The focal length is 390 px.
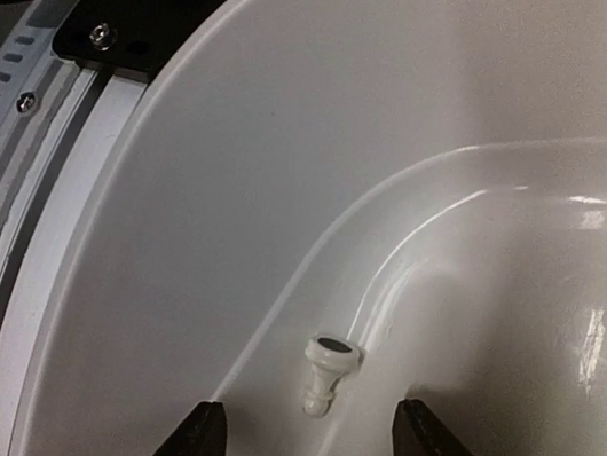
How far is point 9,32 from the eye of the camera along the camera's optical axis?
0.492 feet

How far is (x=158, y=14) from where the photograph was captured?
0.137 meters

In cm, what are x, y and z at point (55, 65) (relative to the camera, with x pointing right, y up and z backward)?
(-11.3, 7.3, -14.1)

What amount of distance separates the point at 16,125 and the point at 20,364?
0.102m

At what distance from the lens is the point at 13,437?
109mm

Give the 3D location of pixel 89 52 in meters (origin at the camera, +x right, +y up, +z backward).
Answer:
(-0.090, 0.073, -0.135)

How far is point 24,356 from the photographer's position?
0.380 ft

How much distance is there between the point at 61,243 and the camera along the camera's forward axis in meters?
0.124

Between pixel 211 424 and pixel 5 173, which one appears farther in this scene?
pixel 5 173

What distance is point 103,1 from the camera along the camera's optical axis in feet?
0.464

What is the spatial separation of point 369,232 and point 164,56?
9.9cm

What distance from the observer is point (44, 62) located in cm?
14.3

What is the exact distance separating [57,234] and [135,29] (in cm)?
8.8

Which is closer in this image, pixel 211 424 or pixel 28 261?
pixel 211 424

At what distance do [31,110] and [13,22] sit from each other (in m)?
0.076

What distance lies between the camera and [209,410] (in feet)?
0.289

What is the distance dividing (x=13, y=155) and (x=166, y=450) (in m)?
0.139

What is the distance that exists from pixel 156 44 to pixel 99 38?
0.098ft

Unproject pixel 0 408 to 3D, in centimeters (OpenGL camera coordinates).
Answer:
(-12.1, -7.4, -11.1)

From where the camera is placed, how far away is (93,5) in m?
0.141
